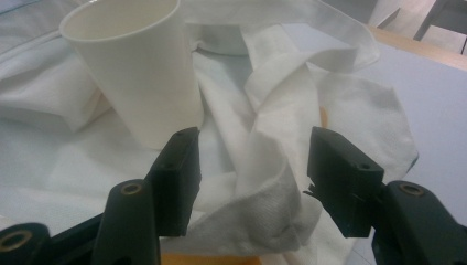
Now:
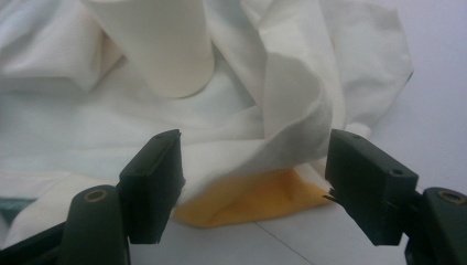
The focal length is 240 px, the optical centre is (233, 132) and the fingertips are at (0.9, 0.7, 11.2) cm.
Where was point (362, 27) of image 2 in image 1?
[357, 102]
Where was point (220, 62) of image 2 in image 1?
[210, 121]
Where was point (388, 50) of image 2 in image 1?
[385, 129]
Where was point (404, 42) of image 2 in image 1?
[404, 123]
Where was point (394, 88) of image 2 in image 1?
[394, 174]
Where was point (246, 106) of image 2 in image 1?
[225, 170]
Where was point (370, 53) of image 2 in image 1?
[365, 131]
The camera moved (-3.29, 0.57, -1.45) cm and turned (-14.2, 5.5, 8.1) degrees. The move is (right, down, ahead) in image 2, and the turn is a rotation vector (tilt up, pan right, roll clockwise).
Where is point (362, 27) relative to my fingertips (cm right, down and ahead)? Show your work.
Same point in image 1: (357, 102)
Lens distortion: small
With the camera's turn undone = (357, 102) rotated by (14.2, -5.5, -8.1) degrees = (327, 25)
Parallax in x = 327 - 362 = -35 px
Pixels from centre = 327 - 233 = 94 px
Depth = (focal length * move right - pixels from centre * move ahead) / parallax = (240 * (-3.29) - 94 * (-1.45)) / (-35) = (-789.6 - (-136.3)) / (-35) = -653.3 / (-35) = 18.7 cm
Right of the camera ≈ 10.2 cm
Down from the camera ≈ -8.3 cm
Offset = (right, down, depth) - fingertips = (10.2, -8.3, 18.7) - (0.9, 0.7, 11.2) = (9.3, -9.0, 7.5) cm
Would the fingertips close on that exact spot? no
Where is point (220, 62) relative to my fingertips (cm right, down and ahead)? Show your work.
Same point in image 1: (210, 121)
Lens distortion: small
With the camera's turn undone = (210, 121) rotated by (14.2, -5.5, -8.1) degrees = (179, 64)
Parallax in x = 179 - 220 = -41 px
Pixels from centre = 179 - 233 = -54 px
Depth = (focal length * move right - pixels from centre * move ahead) / parallax = (240 * (-3.29) - (-54) * (-1.45)) / (-41) = (-789.6 - 78.3) / (-41) = -867.9 / (-41) = 21.2 cm
Right of the camera = (x - centre x) * depth / focal length = (220 - 233) * 21.2 / 240 = -1.1 cm
Down from the camera = (y - centre y) * depth / focal length = (62 - 132) * 21.2 / 240 = -6.2 cm
Offset = (right, down, depth) - fingertips = (-1.1, -6.2, 21.2) - (0.9, 0.7, 11.2) = (-2.0, -6.9, 10.0) cm
Would the fingertips close on that exact spot? no
